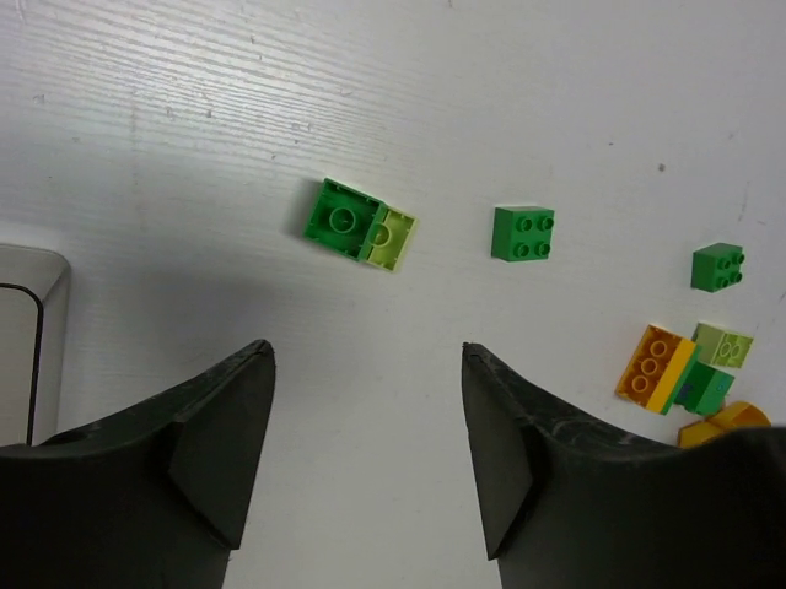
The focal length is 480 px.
Suppose the dark green brick at (342,220) stays put and the square green brick at (525,234) is blown away from it. Would the square green brick at (525,234) drift to the right in the photo?
Answer:
yes
Which way should a wrist camera swing, right or left, to re-center its view from the dark green brick at (342,220) to the square green brick at (525,234)?
Answer:
right
